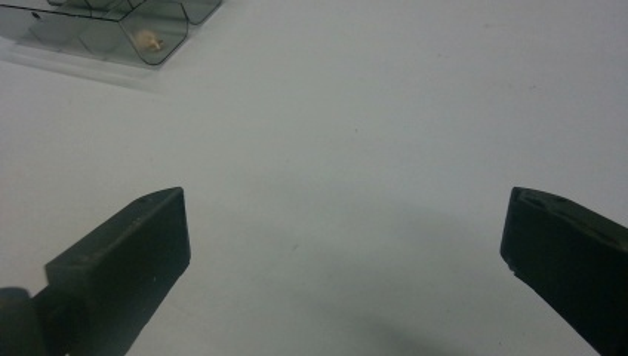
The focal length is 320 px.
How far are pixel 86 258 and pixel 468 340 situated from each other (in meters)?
0.14

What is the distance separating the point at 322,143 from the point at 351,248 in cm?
7.0

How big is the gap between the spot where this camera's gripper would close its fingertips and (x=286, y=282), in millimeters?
61

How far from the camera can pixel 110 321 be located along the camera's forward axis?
2.37 inches

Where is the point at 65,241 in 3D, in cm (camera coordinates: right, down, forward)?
(-13.7, 3.5, 17.7)

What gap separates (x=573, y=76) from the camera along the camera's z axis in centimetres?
20.6

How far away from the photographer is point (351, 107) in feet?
0.70

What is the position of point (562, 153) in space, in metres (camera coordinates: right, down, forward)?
(0.136, -0.013, 0.175)

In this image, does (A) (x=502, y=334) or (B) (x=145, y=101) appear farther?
(B) (x=145, y=101)

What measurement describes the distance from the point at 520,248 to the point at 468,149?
0.11 metres

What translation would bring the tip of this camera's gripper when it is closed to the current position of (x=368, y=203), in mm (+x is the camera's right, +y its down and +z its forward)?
(20, 7, 57)

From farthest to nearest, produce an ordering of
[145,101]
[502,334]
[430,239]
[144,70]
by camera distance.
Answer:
1. [144,70]
2. [145,101]
3. [430,239]
4. [502,334]

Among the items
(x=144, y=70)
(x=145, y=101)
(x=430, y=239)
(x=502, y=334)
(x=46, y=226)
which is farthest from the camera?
(x=144, y=70)

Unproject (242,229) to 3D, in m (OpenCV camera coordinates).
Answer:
(-0.037, 0.027, 0.169)

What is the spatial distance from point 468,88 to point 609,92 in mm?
80

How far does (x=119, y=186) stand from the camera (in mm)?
195

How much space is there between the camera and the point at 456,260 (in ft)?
0.48

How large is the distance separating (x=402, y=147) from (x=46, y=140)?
0.805 ft

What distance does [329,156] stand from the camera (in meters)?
0.19

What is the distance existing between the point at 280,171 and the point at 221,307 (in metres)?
0.08

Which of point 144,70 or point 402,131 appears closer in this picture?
point 402,131

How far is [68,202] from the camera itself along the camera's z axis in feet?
0.63

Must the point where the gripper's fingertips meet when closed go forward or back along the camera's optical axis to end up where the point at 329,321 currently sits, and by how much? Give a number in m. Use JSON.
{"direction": "forward", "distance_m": 0.026}

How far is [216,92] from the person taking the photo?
9.31 inches

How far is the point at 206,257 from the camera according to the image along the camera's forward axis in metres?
0.16

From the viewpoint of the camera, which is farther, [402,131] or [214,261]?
[402,131]

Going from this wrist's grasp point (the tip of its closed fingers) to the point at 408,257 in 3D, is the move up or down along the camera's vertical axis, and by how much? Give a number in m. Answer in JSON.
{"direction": "down", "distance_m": 0.031}
